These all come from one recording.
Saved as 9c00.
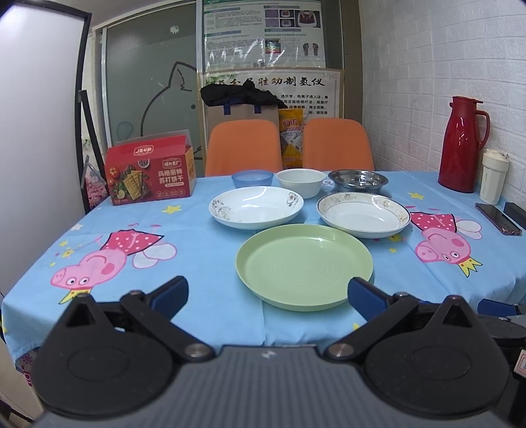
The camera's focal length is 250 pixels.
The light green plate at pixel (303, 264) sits 33 centimeters from the camera.
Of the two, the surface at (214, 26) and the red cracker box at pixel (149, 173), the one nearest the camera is the red cracker box at pixel (149, 173).
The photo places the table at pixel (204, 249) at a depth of 37 centimeters.
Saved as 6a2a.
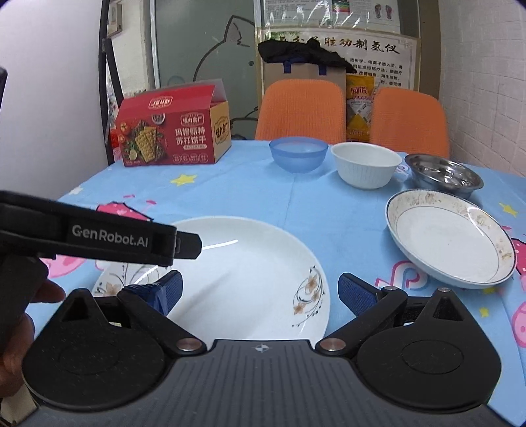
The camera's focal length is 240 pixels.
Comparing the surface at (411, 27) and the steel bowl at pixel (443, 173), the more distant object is the surface at (411, 27).
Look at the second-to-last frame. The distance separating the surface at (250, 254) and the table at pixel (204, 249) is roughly 8 centimeters.
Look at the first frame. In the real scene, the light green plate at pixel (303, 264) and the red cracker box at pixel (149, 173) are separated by 44 centimeters, point to point.
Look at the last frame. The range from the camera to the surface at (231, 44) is 126 centimeters.
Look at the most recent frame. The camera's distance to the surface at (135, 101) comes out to 44 centimeters.
